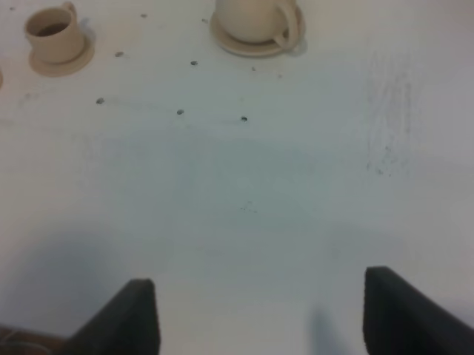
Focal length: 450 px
Give me the in-plane correction for aiming the gripper at the handle at [286, 44].
Options: right by 2.4 in / up by 0.8 in | left by 2.4 in / up by 0.8 in
right by 2.4 in / up by 0.8 in
How far must I push the gripper forward so the fingertips line up with the handle at [286, 44]?
Options: 39.8 in | 15.9 in | 25.1 in
15.9 in
